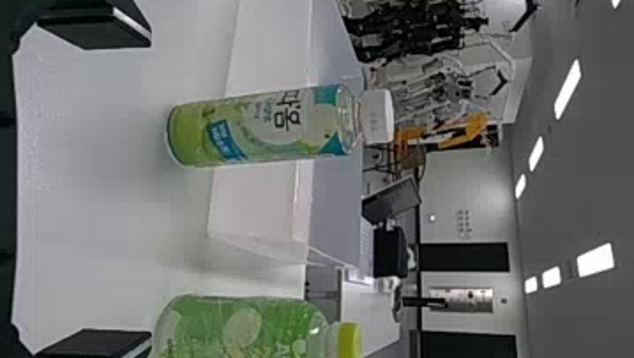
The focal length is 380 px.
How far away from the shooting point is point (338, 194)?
0.63 m

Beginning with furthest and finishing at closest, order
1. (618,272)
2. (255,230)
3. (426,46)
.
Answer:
(618,272) → (426,46) → (255,230)

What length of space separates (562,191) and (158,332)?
6.72 meters

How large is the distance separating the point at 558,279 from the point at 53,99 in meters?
7.32

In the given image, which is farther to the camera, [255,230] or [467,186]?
[467,186]

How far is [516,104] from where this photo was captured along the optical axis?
307.00 inches

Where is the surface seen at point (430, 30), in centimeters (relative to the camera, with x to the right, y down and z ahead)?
(93.4, -122.4, 312.9)

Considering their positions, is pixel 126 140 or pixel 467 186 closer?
pixel 126 140

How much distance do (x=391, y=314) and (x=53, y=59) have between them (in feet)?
6.33

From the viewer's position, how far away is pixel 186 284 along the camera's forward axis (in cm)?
34.0

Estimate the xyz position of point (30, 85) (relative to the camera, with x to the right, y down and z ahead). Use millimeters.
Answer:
(-162, -53, 227)

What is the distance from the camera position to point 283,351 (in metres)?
0.27

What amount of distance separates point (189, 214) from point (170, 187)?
0.112 ft

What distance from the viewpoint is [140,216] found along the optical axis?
29.6cm

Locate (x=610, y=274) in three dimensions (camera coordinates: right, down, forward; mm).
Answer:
(3293, 1072, 4075)

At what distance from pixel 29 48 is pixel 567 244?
264.66 inches

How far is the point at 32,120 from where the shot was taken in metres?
0.23

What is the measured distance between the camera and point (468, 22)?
2962mm

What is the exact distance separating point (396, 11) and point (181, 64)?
9.936 feet

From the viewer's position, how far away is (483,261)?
891.2cm

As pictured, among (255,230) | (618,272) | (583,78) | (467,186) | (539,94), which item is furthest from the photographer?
(467,186)

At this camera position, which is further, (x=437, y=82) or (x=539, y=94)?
(x=539, y=94)

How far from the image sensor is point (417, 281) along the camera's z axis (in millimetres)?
9435
